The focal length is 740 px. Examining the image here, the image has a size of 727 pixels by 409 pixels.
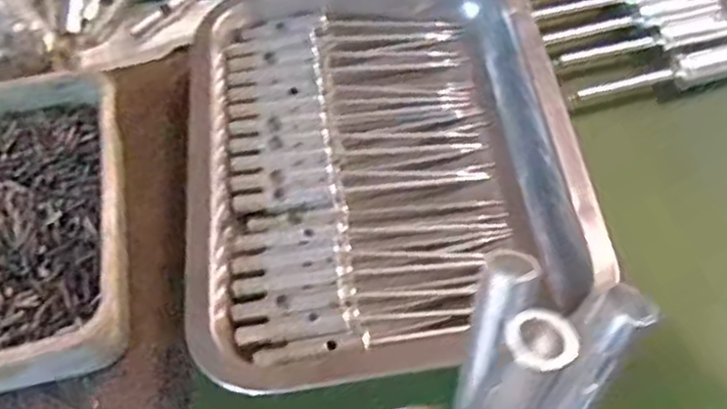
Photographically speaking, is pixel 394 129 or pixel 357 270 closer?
pixel 357 270

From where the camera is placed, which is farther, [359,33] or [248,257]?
[359,33]

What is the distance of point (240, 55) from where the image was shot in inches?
17.16

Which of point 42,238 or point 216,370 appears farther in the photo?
point 42,238

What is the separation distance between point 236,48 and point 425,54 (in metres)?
0.11

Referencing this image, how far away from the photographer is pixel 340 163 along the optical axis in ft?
1.31

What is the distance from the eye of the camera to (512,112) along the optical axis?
1.322 feet

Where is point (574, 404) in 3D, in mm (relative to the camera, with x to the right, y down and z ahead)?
(67, 63, 226)

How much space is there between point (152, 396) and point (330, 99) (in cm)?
18.6

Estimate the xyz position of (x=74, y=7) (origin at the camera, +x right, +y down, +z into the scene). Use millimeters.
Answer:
(-183, -124, 488)

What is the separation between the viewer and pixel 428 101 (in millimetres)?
424

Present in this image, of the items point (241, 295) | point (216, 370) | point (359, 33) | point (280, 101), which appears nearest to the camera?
point (216, 370)

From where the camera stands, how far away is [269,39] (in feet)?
1.44

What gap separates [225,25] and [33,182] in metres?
0.14

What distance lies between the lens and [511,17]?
417 millimetres

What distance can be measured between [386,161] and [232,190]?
8.3 centimetres

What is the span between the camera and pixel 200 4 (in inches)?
19.44

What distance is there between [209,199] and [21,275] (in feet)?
0.32

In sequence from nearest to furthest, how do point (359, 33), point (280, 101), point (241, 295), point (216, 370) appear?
point (216, 370) < point (241, 295) < point (280, 101) < point (359, 33)

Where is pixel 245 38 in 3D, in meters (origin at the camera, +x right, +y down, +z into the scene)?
(-0.070, -0.097, 0.450)

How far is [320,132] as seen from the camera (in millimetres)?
400

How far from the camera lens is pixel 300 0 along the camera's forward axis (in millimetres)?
452
